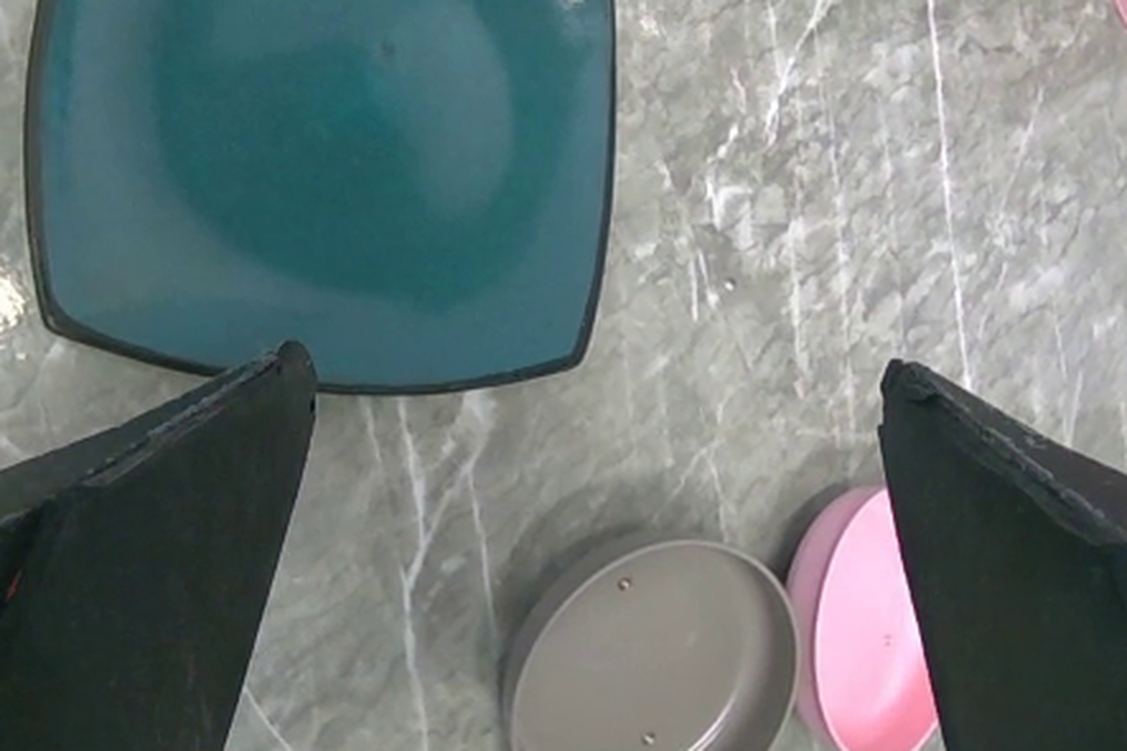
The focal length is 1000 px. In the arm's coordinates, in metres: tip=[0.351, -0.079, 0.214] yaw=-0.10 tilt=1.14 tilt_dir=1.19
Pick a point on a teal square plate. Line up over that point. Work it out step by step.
Teal square plate: at (321, 87)
Going straight down, the gripper lands at: (294, 406)
Offset right in the image: about -0.002 m
Offset up in the image: about 0.102 m
Image right, in the arm's axes = (cos(yaw), sin(yaw)) = (cos(-0.10), sin(-0.10)) = (0.995, -0.100)
Image up, in the arm's axes = (-sin(yaw), cos(yaw)) = (0.100, 0.995)
Move = offset right * image right + offset up * image up = -0.002 * (0.995, -0.100) + 0.102 * (0.100, 0.995) = (0.008, 0.102) m
Goal = tip + move = (0.351, -0.079) + (0.008, 0.102) = (0.359, 0.023) m
Length of the move = sqrt(0.008^2 + 0.102^2) = 0.102 m
Lined up to begin with (within 0.02 m)? 0.102 >= 0.02, so no
